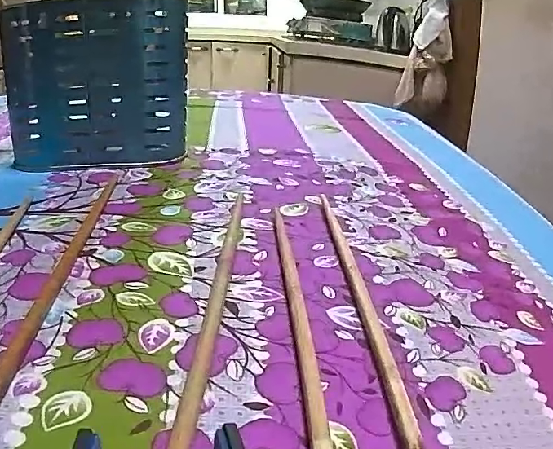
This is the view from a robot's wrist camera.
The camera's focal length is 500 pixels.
Measured from the camera, the farther of the blue slotted holder at 96,81 and the point at 254,422 is the blue slotted holder at 96,81.
The distance separating the point at 426,89 and the blue slotted holder at 96,81 is roughly 1410 mm.
The distance of the point at 537,346 from the point at 236,77 is about 3135 mm.
The distance from the camera to the point at 70,192 comes out to 330 mm.
